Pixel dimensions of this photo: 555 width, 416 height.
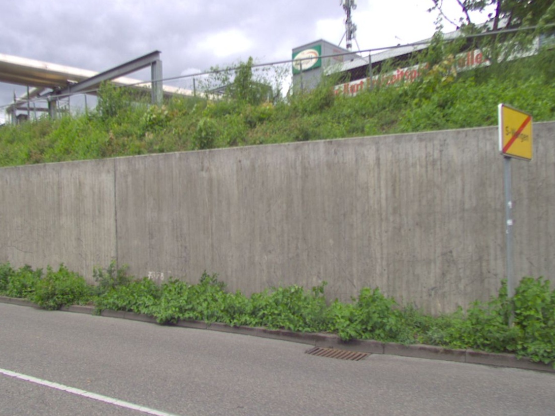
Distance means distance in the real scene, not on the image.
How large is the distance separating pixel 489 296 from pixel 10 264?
38.5ft

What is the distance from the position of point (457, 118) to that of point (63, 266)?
9.50m

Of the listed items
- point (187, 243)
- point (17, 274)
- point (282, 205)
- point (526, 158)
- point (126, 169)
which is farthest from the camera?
point (17, 274)

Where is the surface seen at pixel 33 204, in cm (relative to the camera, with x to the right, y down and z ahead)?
(-670, -12, 1332)

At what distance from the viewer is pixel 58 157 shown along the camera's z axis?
47.3 ft

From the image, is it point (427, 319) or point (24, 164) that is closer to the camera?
point (427, 319)

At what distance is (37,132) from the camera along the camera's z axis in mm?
18011

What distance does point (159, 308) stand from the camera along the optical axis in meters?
9.26

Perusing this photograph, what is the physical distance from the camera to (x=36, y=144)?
57.3ft

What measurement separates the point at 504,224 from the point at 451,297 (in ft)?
4.16

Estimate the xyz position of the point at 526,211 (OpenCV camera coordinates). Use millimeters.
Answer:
(3436, 65, 7462)

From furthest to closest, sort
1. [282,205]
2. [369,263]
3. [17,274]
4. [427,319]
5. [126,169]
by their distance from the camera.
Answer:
[17,274], [126,169], [282,205], [369,263], [427,319]

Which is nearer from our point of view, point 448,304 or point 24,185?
point 448,304

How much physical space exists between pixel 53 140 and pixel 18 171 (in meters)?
3.13

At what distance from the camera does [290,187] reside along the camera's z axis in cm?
930

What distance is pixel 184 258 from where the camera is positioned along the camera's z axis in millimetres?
10546

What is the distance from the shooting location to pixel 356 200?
28.5ft

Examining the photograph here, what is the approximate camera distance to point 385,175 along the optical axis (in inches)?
333

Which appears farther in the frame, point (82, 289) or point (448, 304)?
point (82, 289)

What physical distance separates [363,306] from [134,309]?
14.1 feet

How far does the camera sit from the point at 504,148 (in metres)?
7.60

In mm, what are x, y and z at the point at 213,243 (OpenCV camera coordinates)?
(-1315, 700, 10167)

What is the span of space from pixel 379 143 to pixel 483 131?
154cm
